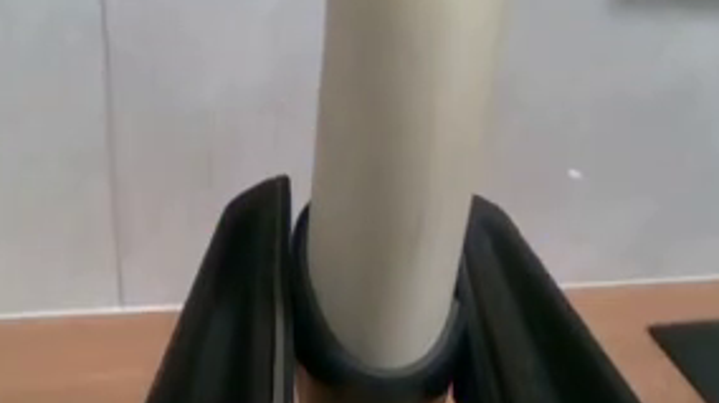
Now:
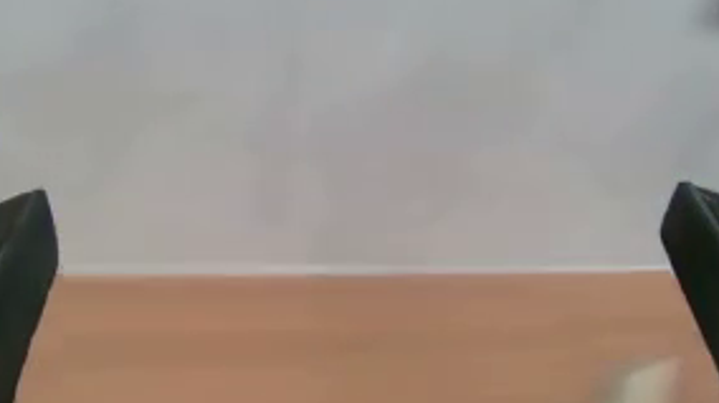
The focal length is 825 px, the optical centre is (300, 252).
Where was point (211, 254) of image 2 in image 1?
[68, 296]
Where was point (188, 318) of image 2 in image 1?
[25, 376]
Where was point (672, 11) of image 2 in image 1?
out of view
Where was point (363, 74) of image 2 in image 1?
[213, 85]
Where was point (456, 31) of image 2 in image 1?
[318, 29]
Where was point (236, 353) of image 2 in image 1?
out of view
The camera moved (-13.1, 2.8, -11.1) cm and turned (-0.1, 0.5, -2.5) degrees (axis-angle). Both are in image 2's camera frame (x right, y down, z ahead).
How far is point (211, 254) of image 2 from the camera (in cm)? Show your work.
In image 1: (68, 296)
Lens distortion: small
With the camera's turn undone = (68, 296) rotated by (0.1, -0.5, 2.5) degrees = (59, 284)
Disparity in x = 59 - 211 = -152 px
Pixels from centre = 59 - 300 = -241 px
Depth = (focal length * move right - pixels from centre * move ahead) / disparity = (825 * (-13.1) - (-241) * (-11.1)) / (-152) = (-10807.5 - 2675.1) / (-152) = -13482.6 / (-152) = 88.7 cm
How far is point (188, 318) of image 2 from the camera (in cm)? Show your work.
In image 1: (25, 376)
Lens distortion: small
With the camera's turn undone = (25, 376) rotated by (0.1, -0.5, 2.5) degrees = (12, 363)
Disparity in x = 12 - 188 = -176 px
Pixels from centre = 12 - 300 = -288 px
Depth = (focal length * move right - pixels from centre * move ahead) / disparity = (825 * (-13.1) - (-288) * (-11.1)) / (-176) = (-10807.5 - 3196.8) / (-176) = -14004.3 / (-176) = 79.6 cm
